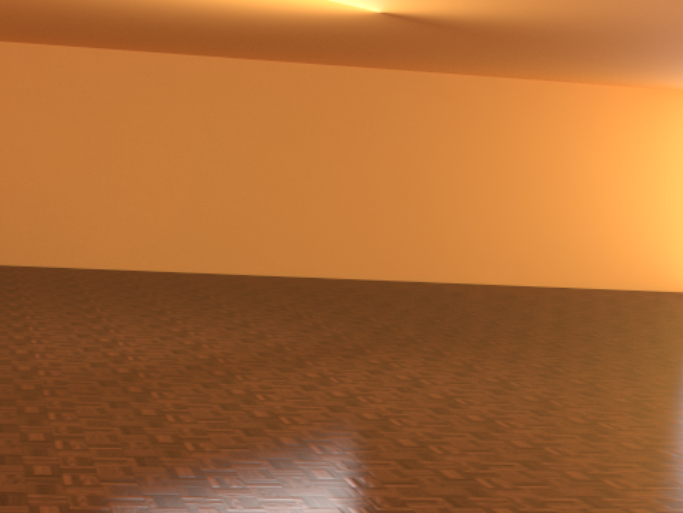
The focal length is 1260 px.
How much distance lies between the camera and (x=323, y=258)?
33.5ft

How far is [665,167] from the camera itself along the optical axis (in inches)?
432

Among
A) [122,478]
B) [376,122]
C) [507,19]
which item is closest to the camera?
[122,478]

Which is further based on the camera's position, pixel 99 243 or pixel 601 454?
pixel 99 243

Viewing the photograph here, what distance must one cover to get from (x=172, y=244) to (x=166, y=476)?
20.6 feet

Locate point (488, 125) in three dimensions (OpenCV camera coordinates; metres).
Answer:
(1.20, -1.08, 10.49)

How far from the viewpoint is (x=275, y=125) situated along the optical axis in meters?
9.99

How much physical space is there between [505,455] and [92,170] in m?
6.02

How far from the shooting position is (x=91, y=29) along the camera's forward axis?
8.01m

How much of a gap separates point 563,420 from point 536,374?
1.07m

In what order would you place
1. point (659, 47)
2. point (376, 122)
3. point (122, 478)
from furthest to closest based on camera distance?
point (376, 122)
point (659, 47)
point (122, 478)

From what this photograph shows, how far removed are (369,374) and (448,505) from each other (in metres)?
2.11

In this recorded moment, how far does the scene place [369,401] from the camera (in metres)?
5.06

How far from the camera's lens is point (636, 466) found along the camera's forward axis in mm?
4279

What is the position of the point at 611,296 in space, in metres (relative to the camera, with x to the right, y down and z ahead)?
(2.13, 0.32, 10.26)

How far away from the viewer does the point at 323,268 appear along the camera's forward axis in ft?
33.5

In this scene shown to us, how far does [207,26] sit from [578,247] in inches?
178

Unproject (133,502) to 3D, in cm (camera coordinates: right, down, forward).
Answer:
(-56, 66, 337)

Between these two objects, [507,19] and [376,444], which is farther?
[507,19]

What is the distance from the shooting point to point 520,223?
10644 millimetres

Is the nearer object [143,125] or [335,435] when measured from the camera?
[335,435]

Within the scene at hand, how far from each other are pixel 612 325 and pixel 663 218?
2.98 metres

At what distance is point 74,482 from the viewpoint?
11.5 feet
